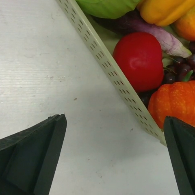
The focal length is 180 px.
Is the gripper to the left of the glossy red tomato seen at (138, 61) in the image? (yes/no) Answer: Yes.
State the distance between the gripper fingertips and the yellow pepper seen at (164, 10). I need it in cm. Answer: About 15.0 cm.
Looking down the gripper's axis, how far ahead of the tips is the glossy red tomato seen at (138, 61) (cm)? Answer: Estimated 9.0 cm.
